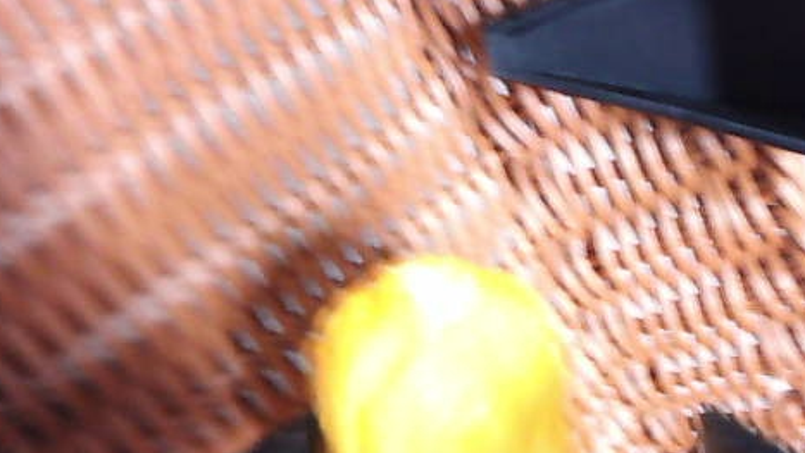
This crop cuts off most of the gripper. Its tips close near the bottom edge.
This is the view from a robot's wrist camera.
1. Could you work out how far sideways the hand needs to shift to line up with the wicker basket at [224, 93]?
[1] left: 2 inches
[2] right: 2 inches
1
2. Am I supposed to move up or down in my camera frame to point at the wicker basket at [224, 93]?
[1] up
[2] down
1
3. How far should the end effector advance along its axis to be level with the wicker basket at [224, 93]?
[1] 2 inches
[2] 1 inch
2
